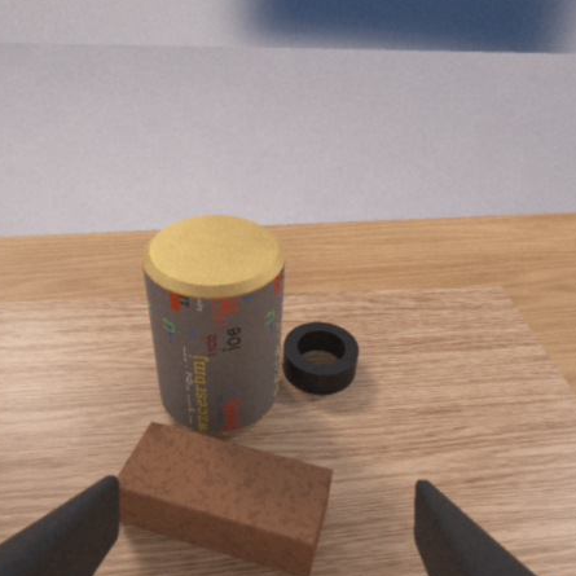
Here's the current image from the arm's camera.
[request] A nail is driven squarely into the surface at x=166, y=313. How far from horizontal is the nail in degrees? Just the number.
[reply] 0
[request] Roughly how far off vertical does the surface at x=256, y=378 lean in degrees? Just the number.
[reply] 0
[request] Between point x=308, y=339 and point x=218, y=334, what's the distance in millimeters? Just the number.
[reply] 115
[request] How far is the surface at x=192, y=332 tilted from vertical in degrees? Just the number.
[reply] 0
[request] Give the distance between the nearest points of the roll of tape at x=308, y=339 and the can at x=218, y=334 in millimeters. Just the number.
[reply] 6
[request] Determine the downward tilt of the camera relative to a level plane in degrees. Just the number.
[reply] 38
